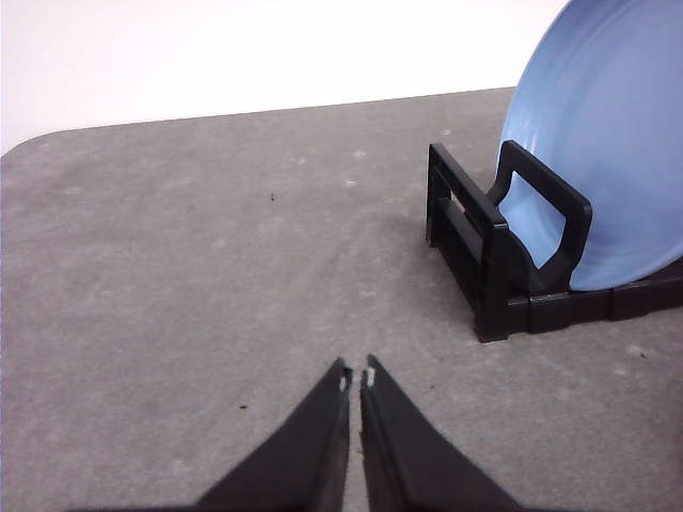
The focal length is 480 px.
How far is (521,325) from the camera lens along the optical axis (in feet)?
0.942

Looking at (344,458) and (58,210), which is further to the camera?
(58,210)

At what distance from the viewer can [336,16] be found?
639 mm

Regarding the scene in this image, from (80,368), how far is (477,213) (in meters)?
0.248

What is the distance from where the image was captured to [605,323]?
0.958 ft

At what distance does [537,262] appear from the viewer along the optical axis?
313 mm

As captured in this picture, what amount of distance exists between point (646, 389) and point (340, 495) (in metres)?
0.216

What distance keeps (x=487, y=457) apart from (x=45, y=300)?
1.031 feet

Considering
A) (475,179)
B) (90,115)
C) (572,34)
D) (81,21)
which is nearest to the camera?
(572,34)

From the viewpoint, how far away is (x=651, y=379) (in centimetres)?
25.6

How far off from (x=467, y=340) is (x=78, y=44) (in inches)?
25.03

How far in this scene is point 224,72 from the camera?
664 millimetres

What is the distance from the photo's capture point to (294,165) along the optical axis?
52.3cm

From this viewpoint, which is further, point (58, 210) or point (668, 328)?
point (58, 210)

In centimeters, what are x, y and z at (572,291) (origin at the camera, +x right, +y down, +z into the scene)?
(12.7, 2.1, 28.4)

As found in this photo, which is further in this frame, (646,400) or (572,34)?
(572,34)

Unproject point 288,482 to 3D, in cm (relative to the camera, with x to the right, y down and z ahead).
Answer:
(-1.0, 3.4, 7.3)

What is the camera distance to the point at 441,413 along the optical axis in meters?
0.246

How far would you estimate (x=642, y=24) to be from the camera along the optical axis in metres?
0.290

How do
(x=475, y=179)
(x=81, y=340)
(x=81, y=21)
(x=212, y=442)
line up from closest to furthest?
(x=212, y=442), (x=81, y=340), (x=475, y=179), (x=81, y=21)

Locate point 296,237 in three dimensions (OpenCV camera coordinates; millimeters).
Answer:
(-49, -15, 400)

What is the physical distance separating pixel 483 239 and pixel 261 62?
0.513 meters

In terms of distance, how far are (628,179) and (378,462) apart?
0.886 feet
